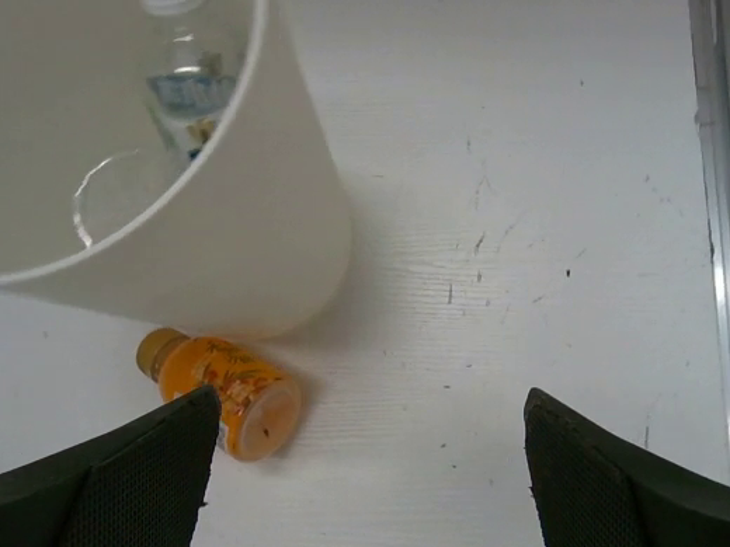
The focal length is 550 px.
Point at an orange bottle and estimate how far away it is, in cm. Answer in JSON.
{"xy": [260, 397], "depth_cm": 34.9}
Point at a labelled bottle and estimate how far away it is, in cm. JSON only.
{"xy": [194, 58], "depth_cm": 28.3}
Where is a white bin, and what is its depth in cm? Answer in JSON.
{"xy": [239, 253], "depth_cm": 25.0}
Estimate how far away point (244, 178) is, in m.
0.211
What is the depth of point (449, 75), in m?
0.439
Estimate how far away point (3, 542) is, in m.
0.069
